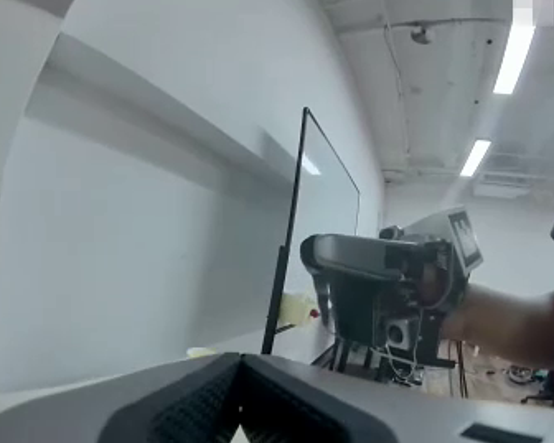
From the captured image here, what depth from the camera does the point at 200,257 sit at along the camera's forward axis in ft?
3.03

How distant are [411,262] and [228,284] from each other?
98.6 cm

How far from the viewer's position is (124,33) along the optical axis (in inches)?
17.32

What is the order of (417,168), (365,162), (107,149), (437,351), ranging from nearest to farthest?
(437,351)
(107,149)
(365,162)
(417,168)

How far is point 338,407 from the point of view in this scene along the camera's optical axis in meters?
0.06

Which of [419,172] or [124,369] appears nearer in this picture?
[124,369]

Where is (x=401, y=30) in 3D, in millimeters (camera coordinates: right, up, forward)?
(1106, 1625, 1767)

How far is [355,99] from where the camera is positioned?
259.6 centimetres

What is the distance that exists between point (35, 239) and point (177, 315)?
554mm

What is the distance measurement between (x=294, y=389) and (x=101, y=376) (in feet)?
2.73

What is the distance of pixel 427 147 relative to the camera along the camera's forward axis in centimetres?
394.5

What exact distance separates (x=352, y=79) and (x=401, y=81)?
740 mm

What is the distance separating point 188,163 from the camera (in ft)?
2.77

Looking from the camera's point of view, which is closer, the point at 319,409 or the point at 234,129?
the point at 319,409

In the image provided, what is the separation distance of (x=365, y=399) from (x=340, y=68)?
99.94 inches

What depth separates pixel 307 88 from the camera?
1.41m

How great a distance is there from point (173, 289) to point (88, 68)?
0.73m

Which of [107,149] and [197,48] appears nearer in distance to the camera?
[107,149]

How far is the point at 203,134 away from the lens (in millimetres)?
809

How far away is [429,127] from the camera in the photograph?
344.0 cm

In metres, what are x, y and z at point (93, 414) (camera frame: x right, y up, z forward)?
(-0.047, -0.052, 0.044)

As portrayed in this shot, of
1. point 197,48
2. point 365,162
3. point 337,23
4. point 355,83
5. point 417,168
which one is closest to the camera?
point 197,48

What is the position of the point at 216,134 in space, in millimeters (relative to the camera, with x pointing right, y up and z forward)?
(-198, 299, 799)
